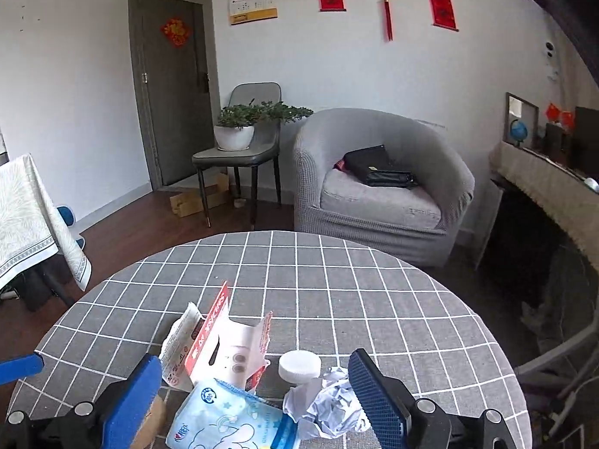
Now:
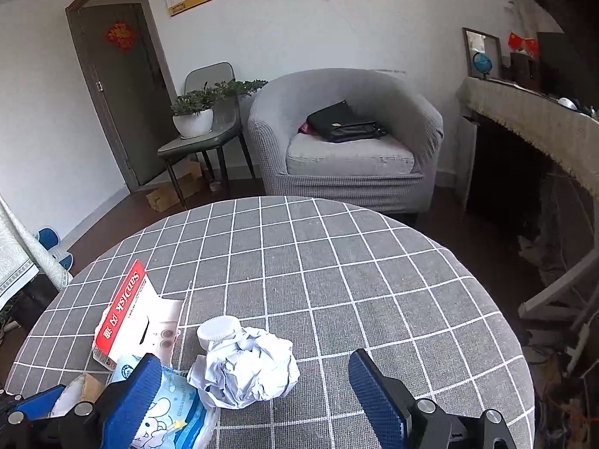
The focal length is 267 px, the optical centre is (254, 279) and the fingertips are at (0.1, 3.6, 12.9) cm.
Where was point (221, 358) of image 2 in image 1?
[333, 394]
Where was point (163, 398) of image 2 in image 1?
[246, 424]
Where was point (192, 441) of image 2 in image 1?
out of view
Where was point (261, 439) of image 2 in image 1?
out of view
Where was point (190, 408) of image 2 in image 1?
[274, 435]
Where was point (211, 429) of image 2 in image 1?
out of view
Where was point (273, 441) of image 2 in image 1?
out of view
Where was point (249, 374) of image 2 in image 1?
[355, 410]
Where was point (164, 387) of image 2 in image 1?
[245, 413]
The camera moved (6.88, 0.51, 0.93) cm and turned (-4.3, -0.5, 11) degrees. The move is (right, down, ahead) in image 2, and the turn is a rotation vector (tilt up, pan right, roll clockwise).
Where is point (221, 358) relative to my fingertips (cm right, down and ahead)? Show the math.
In image 1: (333, 394)
Lens distortion: too large to triangulate
Estimated depth: about 12.3 cm
Right of the camera = (x - centre x) * depth / focal length = (221 - 254) * 12.3 / 267 = -1.5 cm
Down from the camera = (y - centre y) * depth / focal length = (358 - 279) * 12.3 / 267 = 3.6 cm
Offset = (right, down, depth) - fingertips = (-1.5, 3.6, 12.3) - (0.1, 3.6, 12.9) = (-1.6, 0.0, -0.6) cm
Between the fingers? yes
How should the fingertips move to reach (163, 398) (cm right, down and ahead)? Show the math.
In image 1: (246, 424)
Lens distortion: too large to triangulate
Estimated depth: about 14.6 cm
Right of the camera: about -5.6 cm
Down from the camera: about 7.3 cm
Offset = (right, down, depth) - fingertips = (-5.6, 7.3, 14.6) - (0.1, 3.6, 12.9) = (-5.7, 3.7, 1.7) cm
Between the fingers? no
